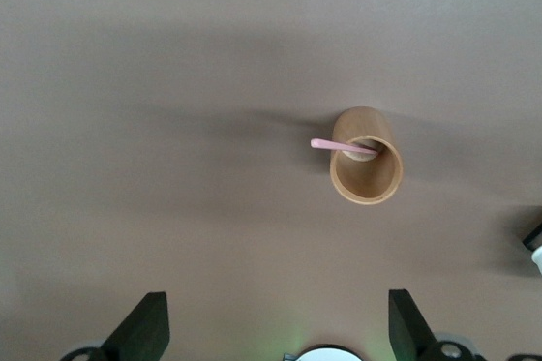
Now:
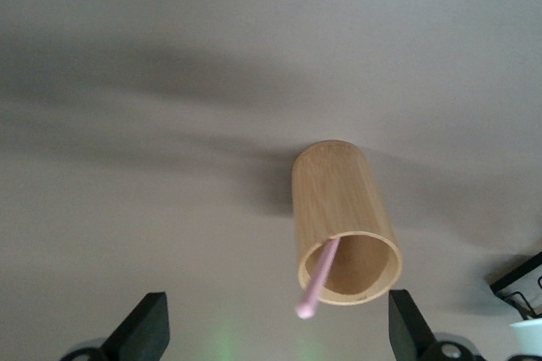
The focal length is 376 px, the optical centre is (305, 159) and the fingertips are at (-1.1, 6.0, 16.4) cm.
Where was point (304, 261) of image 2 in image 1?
[333, 168]
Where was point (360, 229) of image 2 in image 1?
[367, 136]
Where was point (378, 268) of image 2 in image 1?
[390, 178]
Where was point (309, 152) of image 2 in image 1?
[342, 115]
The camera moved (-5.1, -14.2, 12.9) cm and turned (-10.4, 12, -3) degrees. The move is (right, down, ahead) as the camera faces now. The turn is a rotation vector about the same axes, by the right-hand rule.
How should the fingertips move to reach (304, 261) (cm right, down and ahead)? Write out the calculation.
In image 1: (333, 168)
Lens distortion: small
Corrected for the turn = (333, 168) rotated by (10.4, -12, 3) degrees = (255, 98)
Parallax in y = 98 - 261 = -163 px
Pixels from centre = 98 - 159 = -61 px
Depth = (focal length * move down - pixels from centre * move ahead) / parallax = (376 * (-14.2) - (-61) * 12.9) / (-163) = (-5339.2 - (-786.9)) / (-163) = -4552.3 / (-163) = 27.9 cm
Right of the camera = (x - centre x) * depth / focal length = (304 - 305) * 27.9 / 376 = -0.1 cm
Down from the camera = (y - centre y) * depth / focal length = (261 - 159) * 27.9 / 376 = 7.6 cm
Offset = (right, down, depth) - fingertips = (-0.1, 7.6, 27.9) - (-1.1, 6.0, 16.4) = (1.0, 1.6, 11.5) cm
Between the fingers? no
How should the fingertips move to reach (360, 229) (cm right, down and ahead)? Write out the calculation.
In image 1: (367, 136)
Lens distortion: small
Corrected for the turn = (367, 136) rotated by (10.4, -12, 3) degrees = (291, 68)
Parallax in y = 68 - 229 = -161 px
Pixels from centre = 68 - 159 = -91 px
Depth = (focal length * move down - pixels from centre * move ahead) / parallax = (376 * (-14.2) - (-91) * 12.9) / (-161) = (-5339.2 - (-1173.9)) / (-161) = -4165.3 / (-161) = 25.9 cm
Right of the camera = (x - centre x) * depth / focal length = (360 - 305) * 25.9 / 376 = 3.8 cm
Down from the camera = (y - centre y) * depth / focal length = (229 - 159) * 25.9 / 376 = 4.8 cm
Offset = (right, down, depth) - fingertips = (3.8, 4.8, 25.9) - (-1.1, 6.0, 16.4) = (4.9, -1.2, 9.5) cm
Between the fingers? no
